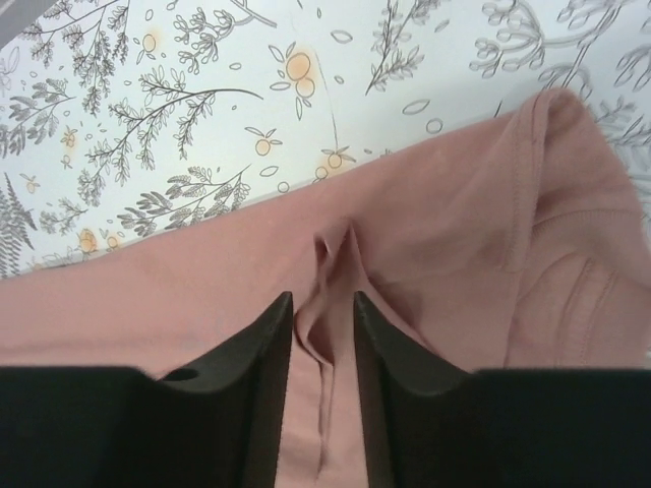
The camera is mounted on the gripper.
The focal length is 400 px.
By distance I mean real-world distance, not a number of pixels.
Operator: What distance is there between the point at (x=352, y=39) and the point at (x=360, y=440)? Reply in plain English.
Robot: Somewhere around 19.3 centimetres.
Operator: What distance is there between the point at (x=19, y=29) and the point at (x=385, y=360)? Reply in plain English.
Robot: Somewhere around 31.8 centimetres.
Operator: What distance is there between the point at (x=391, y=283) and the point at (x=603, y=24)? Reply in plain English.
Robot: Somewhere around 12.2 centimetres.
Operator: What's the additional depth of the point at (x=603, y=24) compared with the point at (x=385, y=360)? Reply in plain English.
Robot: Roughly 5.2 centimetres farther from the camera.
Operator: Depth reading at the point at (x=360, y=440)? Reply in plain English.
Robot: Roughly 20.5 centimetres from the viewpoint.
